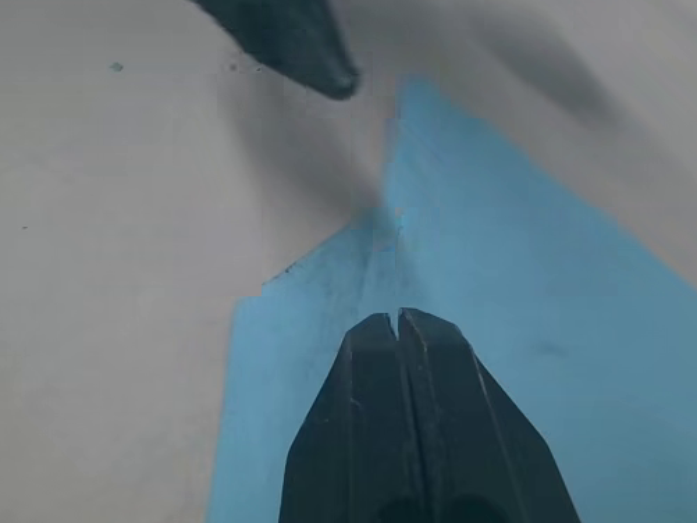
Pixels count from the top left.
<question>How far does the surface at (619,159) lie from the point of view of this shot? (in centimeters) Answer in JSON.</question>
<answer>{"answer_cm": 14.4}</answer>
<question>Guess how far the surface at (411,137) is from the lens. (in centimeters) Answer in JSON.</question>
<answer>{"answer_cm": 13.6}</answer>
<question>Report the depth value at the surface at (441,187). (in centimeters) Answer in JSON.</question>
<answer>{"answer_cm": 13.0}</answer>
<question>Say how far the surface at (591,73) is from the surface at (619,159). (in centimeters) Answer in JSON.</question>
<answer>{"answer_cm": 3.1}</answer>
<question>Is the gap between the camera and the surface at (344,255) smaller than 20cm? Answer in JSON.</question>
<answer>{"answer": true}</answer>
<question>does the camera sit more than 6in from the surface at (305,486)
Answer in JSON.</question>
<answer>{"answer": false}</answer>
